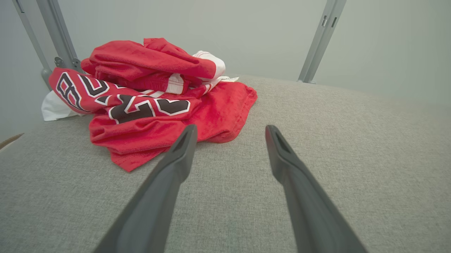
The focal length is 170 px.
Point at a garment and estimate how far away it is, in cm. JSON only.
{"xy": [154, 66], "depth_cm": 20.8}
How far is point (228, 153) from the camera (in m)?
0.20
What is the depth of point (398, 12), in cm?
63.2
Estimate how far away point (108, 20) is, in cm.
58.5
